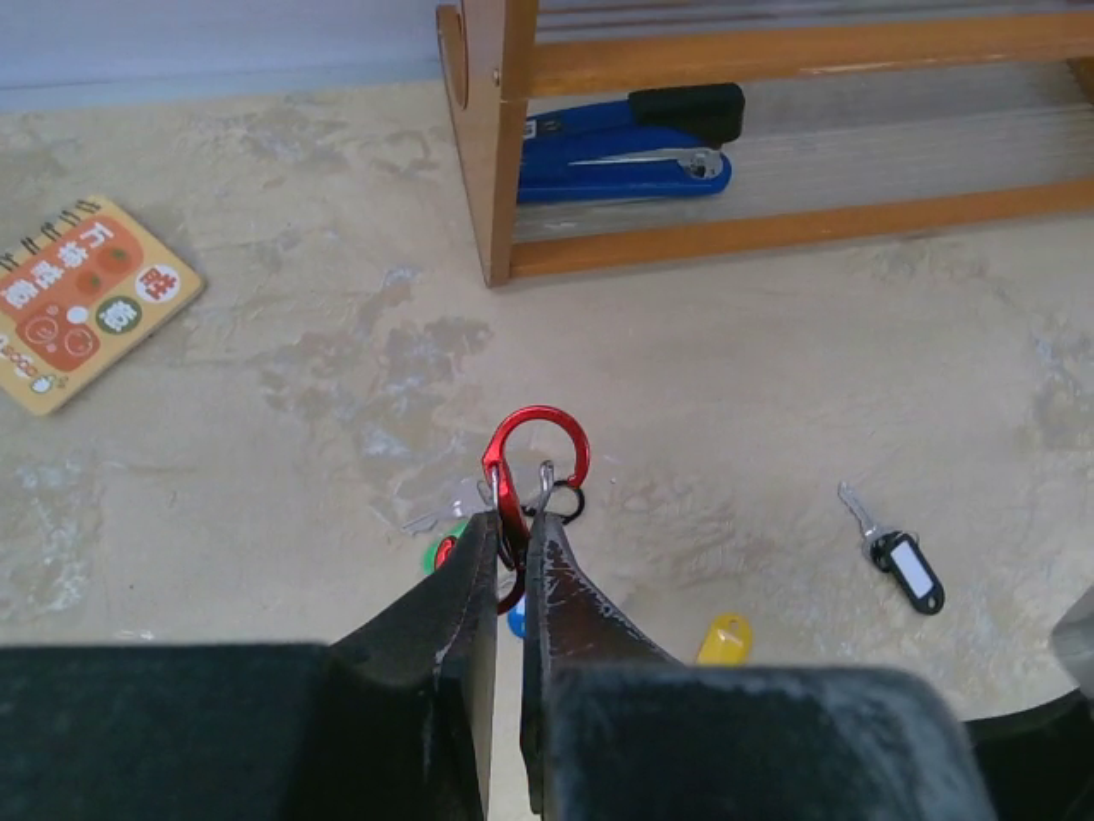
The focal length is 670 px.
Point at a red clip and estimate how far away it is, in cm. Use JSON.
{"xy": [515, 529], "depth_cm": 13.5}
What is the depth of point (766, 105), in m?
0.455
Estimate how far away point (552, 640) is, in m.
0.078
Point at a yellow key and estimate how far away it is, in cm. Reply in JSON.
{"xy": [727, 642], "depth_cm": 33.9}
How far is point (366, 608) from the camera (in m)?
0.326
